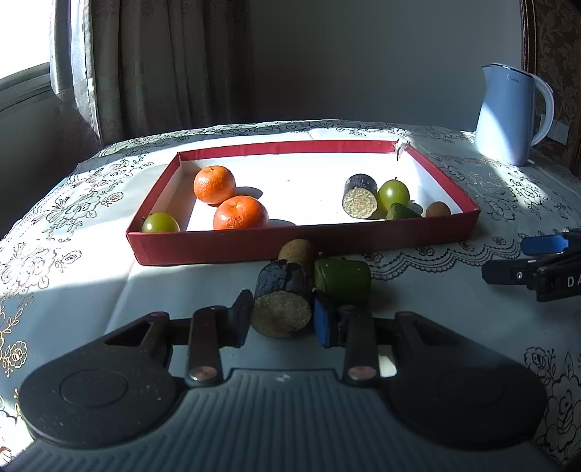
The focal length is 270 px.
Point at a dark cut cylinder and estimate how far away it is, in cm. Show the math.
Position in the image: (360, 194)
Edges: (342, 196), (376, 196)
Size in pixels = 376 - 342 = 34 px
Physical size: about 3.1 cm
Distance = focal length * physical size / size in pixels = 270 * 3.1 / 34 = 24.6 cm
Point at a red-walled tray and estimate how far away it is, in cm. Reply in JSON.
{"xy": [263, 164], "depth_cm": 34.2}
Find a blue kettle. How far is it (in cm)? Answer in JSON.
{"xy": [505, 128], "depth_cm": 41.7}
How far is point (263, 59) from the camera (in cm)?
108.7
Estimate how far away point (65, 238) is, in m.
0.23
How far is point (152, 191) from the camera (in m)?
0.24
